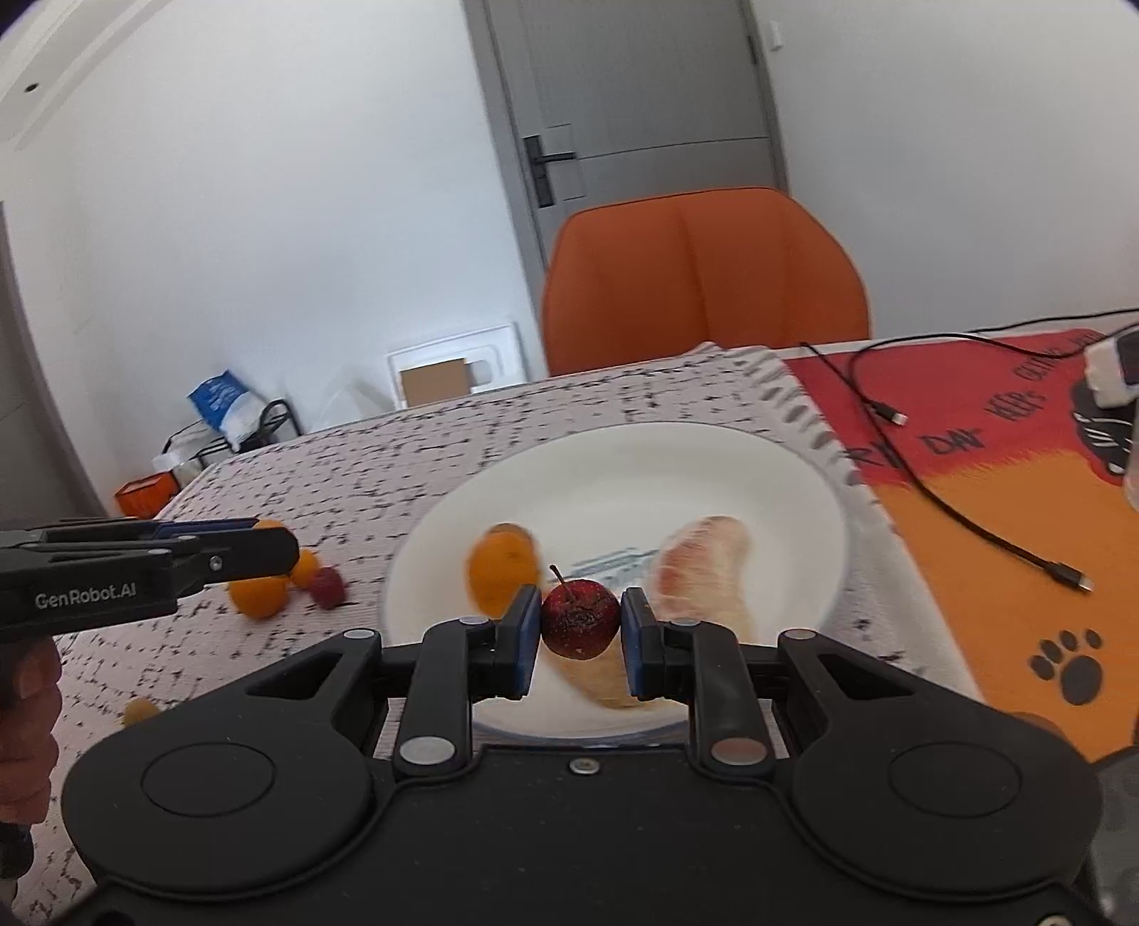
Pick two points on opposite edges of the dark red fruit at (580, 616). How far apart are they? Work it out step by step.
Physical span ≈ 1.9 cm
Opposite edges: (571, 658), (588, 580)
Span in pixels = √((588 - 571)² + (658 - 580)²) = 80 px
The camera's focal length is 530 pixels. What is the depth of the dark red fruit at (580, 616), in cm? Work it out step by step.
Depth = focal length × physical span / span in pixels = 530 × 1.9 / 80 = 12.6 cm
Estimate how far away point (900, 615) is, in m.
0.188
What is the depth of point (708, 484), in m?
0.278
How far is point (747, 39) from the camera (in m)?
1.209
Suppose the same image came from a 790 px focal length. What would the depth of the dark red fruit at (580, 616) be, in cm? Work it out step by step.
Depth = focal length × physical span / span in pixels = 790 × 1.9 / 80 = 18.8 cm
